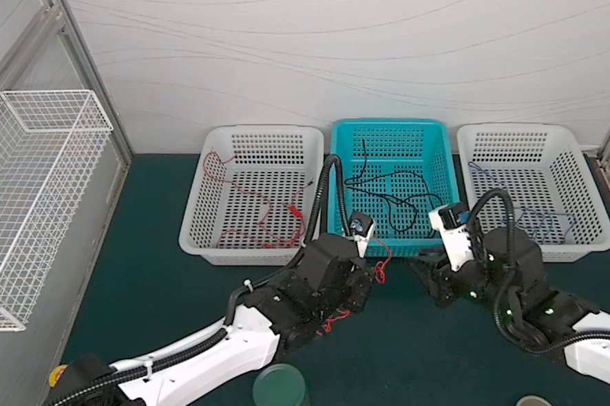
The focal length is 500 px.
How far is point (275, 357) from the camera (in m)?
0.590
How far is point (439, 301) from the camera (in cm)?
73.3
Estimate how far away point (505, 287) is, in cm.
62.9
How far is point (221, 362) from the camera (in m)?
0.513
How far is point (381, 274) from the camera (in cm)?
85.7
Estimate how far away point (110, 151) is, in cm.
122.5
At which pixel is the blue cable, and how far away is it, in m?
(568, 237), 1.075 m
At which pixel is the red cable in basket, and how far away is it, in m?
(297, 212), 1.118 m
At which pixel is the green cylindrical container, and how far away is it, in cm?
(280, 398), 75.8 cm
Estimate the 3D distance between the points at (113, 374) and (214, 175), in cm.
71.6
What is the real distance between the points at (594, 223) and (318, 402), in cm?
64.0
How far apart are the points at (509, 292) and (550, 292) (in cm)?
6.3
